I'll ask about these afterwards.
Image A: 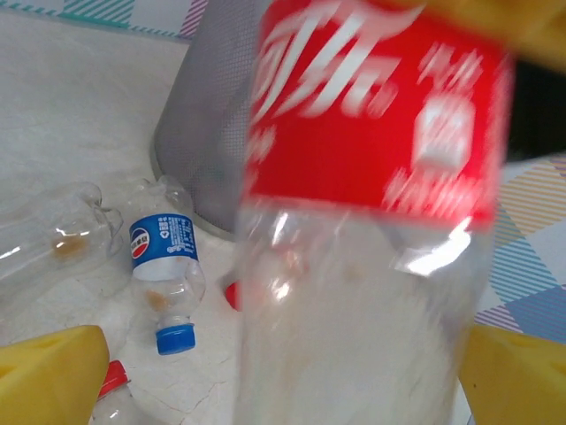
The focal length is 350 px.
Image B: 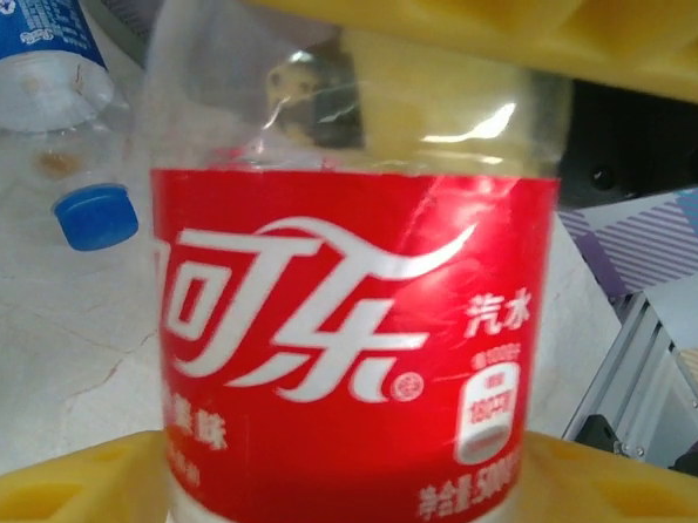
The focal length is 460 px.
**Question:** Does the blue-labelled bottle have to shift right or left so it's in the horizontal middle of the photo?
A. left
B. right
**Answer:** B

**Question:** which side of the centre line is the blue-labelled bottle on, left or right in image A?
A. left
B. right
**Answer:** A

